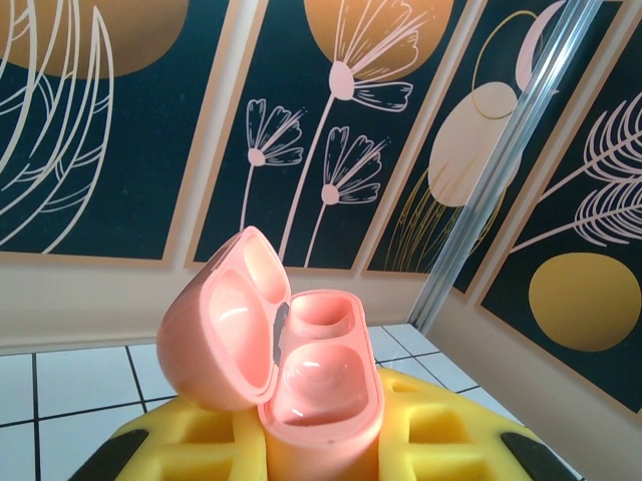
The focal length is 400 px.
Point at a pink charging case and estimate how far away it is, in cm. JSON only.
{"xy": [319, 403], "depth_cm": 7.2}
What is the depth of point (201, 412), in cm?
7.2
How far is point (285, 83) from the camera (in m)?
0.508
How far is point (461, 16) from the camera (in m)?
0.610
